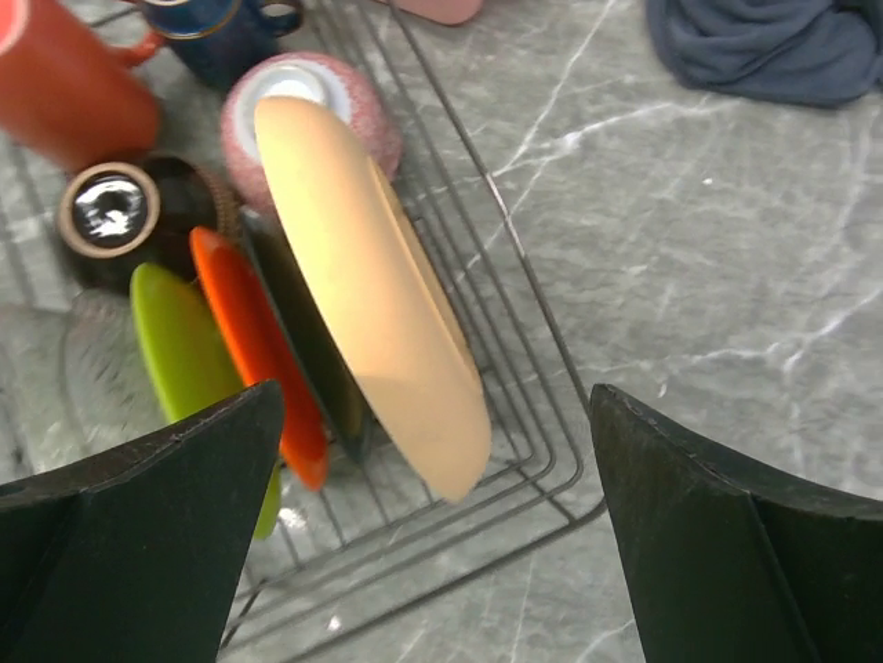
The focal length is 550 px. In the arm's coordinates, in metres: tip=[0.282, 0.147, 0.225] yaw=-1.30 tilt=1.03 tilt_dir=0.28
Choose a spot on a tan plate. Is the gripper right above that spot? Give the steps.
Tan plate: pixel (375, 289)
Going straight down, the gripper lands at: (440, 399)
Offset right in the image ≈ -0.019 m
Offset up in the image ≈ 0.034 m
Image right, in the arm's axes = (cos(yaw), sin(yaw)) = (cos(-1.30), sin(-1.30)) = (0.267, -0.964)
Image up, in the arm's axes = (-sin(yaw), cos(yaw)) = (0.964, 0.267)
Move = offset right × image right + offset up × image up = -0.019 × (0.267, -0.964) + 0.034 × (0.964, 0.267) = (0.028, 0.027) m
New position = tip + move = (0.282, 0.147) + (0.028, 0.027) = (0.310, 0.174) m
Length of the move = √(0.028² + 0.027²) = 0.039 m
Lined up (within 0.02 m)? 0.039 ≥ 0.02, so no
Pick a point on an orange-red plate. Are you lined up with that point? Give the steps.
Orange-red plate: pixel (237, 300)
Going straight down, the gripper lands at: (440, 399)
Offset right in the image ≈ -0.094 m
Offset up in the image ≈ 0.046 m
Image right, in the arm's axes = (cos(yaw), sin(yaw)) = (cos(-1.30), sin(-1.30)) = (0.267, -0.964)
Image up, in the arm's axes = (-sin(yaw), cos(yaw)) = (0.964, 0.267)
Move = offset right × image right + offset up × image up = -0.094 × (0.267, -0.964) + 0.046 × (0.964, 0.267) = (0.019, 0.103) m
New position = tip + move = (0.282, 0.147) + (0.019, 0.103) = (0.301, 0.250) m
Length of the move = √(0.019² + 0.103²) = 0.105 m
Lined up (within 0.02 m)? 0.105 ≥ 0.02, so no
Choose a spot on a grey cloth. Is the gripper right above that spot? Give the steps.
Grey cloth: pixel (789, 51)
Going straight down, the gripper lands at: (440, 399)
Offset right in the image ≈ 0.241 m
Offset up in the image ≈ 0.248 m
Image right, in the arm's axes = (cos(yaw), sin(yaw)) = (cos(-1.30), sin(-1.30)) = (0.267, -0.964)
Image up, in the arm's axes = (-sin(yaw), cos(yaw)) = (0.964, 0.267)
Move = offset right × image right + offset up × image up = 0.241 × (0.267, -0.964) + 0.248 × (0.964, 0.267) = (0.303, -0.166) m
New position = tip + move = (0.282, 0.147) + (0.303, -0.166) = (0.585, -0.019) m
Length of the move = √(0.303² + (-0.166)²) = 0.345 m
Lined up (within 0.02 m)? 0.345 ≥ 0.02, so no
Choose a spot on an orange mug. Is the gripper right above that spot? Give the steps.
Orange mug: pixel (75, 104)
Going straight down, the gripper lands at: (440, 399)
Offset right in the image ≈ -0.209 m
Offset up in the image ≈ 0.166 m
Image right, in the arm's axes = (cos(yaw), sin(yaw)) = (cos(-1.30), sin(-1.30)) = (0.267, -0.964)
Image up, in the arm's axes = (-sin(yaw), cos(yaw)) = (0.964, 0.267)
Move = offset right × image right + offset up × image up = -0.209 × (0.267, -0.964) + 0.166 × (0.964, 0.267) = (0.104, 0.246) m
New position = tip + move = (0.282, 0.147) + (0.104, 0.246) = (0.386, 0.393) m
Length of the move = √(0.104² + 0.246²) = 0.267 m
Lined up (within 0.02 m)? 0.267 ≥ 0.02, so no
